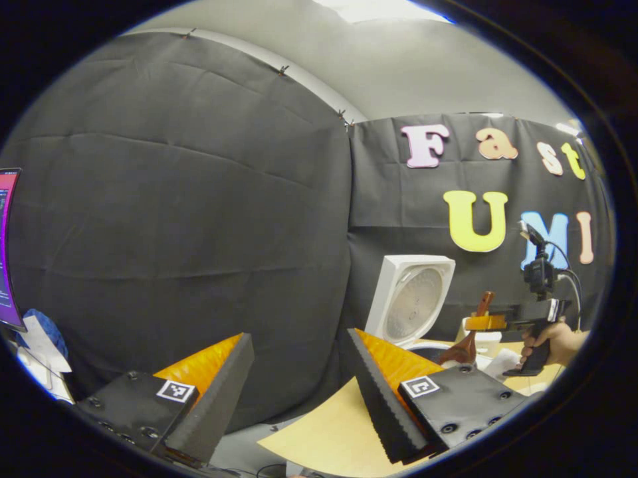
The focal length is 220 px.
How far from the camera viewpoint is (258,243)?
0.740 metres

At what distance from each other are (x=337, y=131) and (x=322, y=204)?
2.160 ft

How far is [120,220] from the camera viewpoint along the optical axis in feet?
1.153

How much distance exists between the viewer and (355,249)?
1.190 m

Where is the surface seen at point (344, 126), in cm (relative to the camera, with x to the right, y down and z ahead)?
(20.6, -92.4, 133.5)

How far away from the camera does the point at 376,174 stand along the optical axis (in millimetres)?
1215

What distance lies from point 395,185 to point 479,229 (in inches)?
21.65

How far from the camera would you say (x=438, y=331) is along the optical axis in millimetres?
867

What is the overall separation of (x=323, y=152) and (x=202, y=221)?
82.4cm

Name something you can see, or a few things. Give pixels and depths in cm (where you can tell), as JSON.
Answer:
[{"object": "white holder", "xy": [486, 340]}, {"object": "open lid", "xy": [413, 299], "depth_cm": 46.8}]

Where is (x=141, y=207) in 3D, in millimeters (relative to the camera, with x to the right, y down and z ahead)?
(-450, -97, 400)

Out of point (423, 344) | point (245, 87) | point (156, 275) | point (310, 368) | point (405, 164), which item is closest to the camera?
point (156, 275)

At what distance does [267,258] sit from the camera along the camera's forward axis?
77.3 centimetres

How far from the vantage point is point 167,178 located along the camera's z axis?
0.453 metres

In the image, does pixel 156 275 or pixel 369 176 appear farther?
pixel 369 176

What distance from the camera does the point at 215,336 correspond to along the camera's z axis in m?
0.574

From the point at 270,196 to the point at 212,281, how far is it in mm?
418

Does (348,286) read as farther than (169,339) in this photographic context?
Yes
